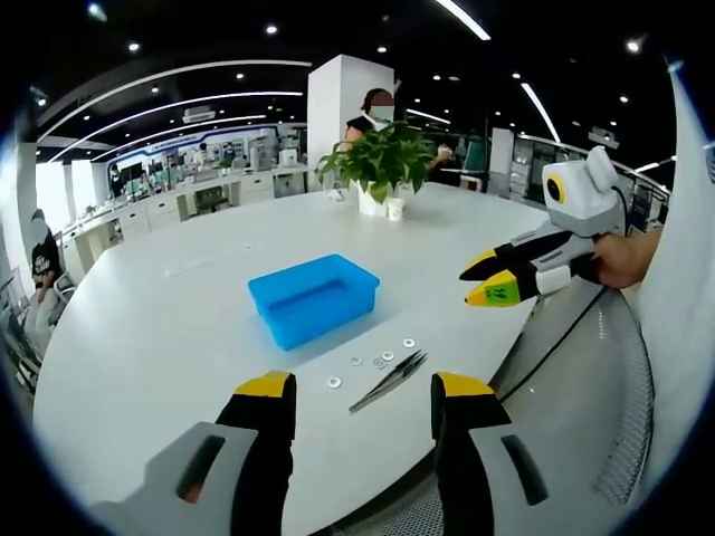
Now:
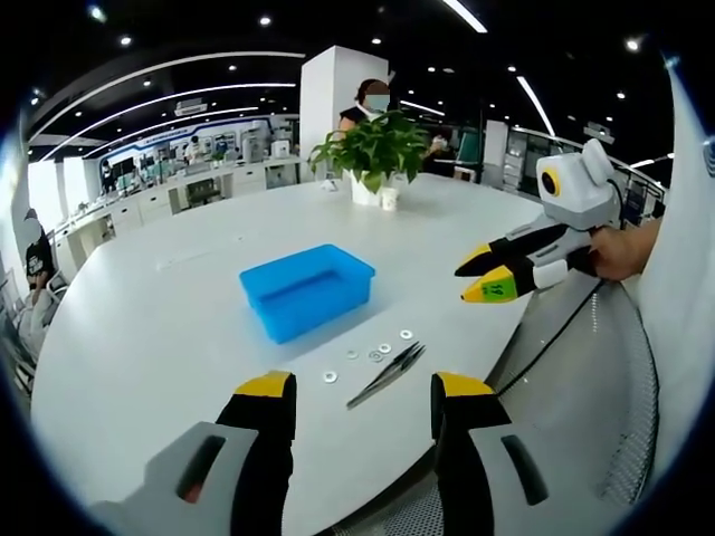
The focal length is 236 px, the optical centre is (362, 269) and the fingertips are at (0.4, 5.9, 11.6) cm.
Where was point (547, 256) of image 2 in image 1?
[551, 261]
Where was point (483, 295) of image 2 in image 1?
[486, 298]
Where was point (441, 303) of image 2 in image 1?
[445, 311]
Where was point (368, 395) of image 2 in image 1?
[370, 400]
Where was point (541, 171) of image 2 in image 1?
[546, 178]
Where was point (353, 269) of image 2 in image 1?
[359, 279]
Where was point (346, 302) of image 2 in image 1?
[352, 310]
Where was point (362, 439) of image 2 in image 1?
[363, 442]
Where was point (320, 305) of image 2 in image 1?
[326, 313]
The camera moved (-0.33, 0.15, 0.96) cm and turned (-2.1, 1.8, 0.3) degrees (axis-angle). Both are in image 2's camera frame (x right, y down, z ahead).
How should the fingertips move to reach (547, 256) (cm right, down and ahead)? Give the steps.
In image 1: (551, 261)
Lens distortion: too large to triangulate
Estimated depth ≈ 15.4 cm
Right of the camera ≈ 15.7 cm
Down from the camera ≈ -1.2 cm
From the fingertips = (right, down, depth) − fingertips = (15.7, -1.2, 15.4) − (0.4, 5.9, 11.6) = (15.3, -7.1, 3.8) cm
Is that point where the fingertips would close? no
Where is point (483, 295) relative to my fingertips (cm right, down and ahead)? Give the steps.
In image 1: (486, 298)
Lens distortion: too large to triangulate
Estimated depth ≈ 18.3 cm
Right of the camera ≈ 10.4 cm
Down from the camera ≈ 2.2 cm
From the fingertips = (right, down, depth) − fingertips = (10.4, 2.2, 18.3) − (0.4, 5.9, 11.6) = (10.0, -3.7, 6.7) cm
Is that point where the fingertips would close? no
